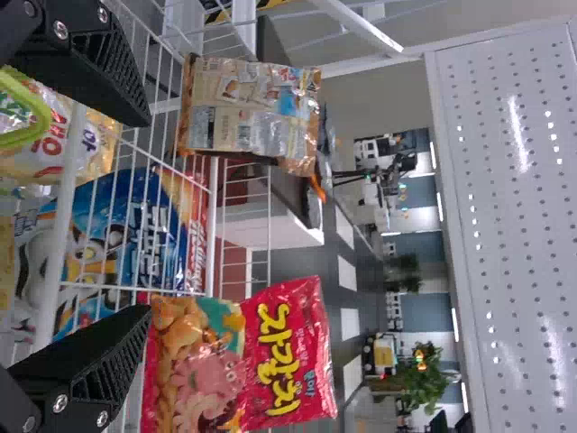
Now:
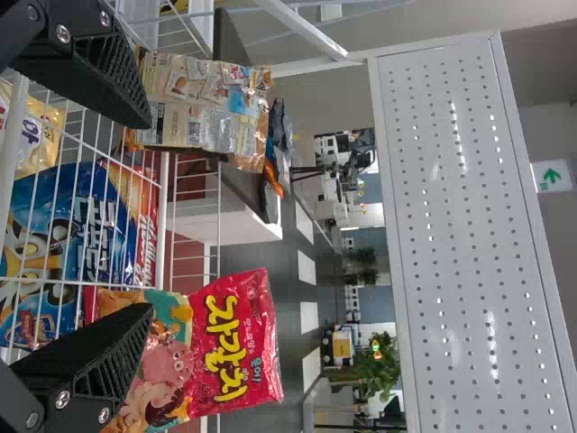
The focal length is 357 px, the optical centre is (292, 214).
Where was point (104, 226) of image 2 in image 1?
[157, 232]
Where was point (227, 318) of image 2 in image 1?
[279, 328]
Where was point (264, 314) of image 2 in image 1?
[317, 324]
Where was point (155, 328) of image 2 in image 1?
[207, 337]
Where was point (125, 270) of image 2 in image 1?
[177, 275]
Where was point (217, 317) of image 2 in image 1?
[269, 327]
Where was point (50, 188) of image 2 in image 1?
[107, 193]
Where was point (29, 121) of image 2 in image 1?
[88, 130]
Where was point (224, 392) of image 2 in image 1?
[277, 406]
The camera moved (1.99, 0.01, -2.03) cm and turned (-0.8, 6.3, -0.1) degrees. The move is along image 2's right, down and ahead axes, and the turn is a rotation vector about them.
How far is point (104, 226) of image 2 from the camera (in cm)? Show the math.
In image 1: (157, 232)
Lens distortion: small
Without the rotation = (157, 232) rotated by (0.8, -6.3, 0.1) degrees = (110, 227)
Parallax in x = 110 - 104 = 6 px, too small to triangulate
Estimated depth: about 49.4 cm
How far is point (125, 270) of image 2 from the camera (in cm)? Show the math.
In image 1: (177, 275)
Lens distortion: small
Without the rotation = (177, 275) rotated by (0.8, -6.3, 0.1) degrees = (132, 272)
Parallax in x = 132 - 125 = 7 px, too small to triangulate
Estimated depth: about 50.2 cm
